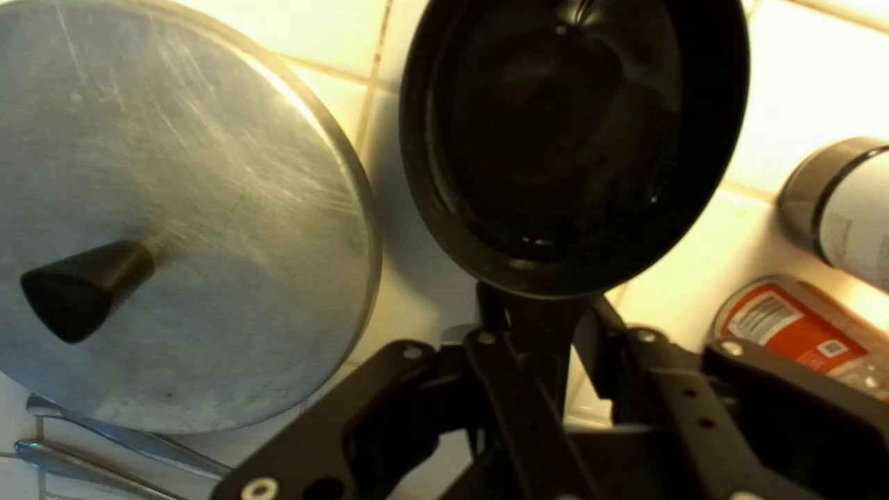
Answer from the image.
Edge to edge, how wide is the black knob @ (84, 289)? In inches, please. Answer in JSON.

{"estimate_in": 0.8}

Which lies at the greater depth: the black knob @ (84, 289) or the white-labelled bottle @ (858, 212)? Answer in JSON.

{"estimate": "white-labelled bottle"}

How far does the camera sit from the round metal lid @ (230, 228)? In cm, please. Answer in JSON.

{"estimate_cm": 16.1}

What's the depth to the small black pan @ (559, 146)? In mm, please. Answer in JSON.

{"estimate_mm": 160}

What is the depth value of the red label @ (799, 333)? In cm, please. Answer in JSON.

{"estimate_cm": 16.8}

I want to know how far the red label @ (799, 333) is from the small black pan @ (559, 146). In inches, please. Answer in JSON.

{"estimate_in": 4.0}

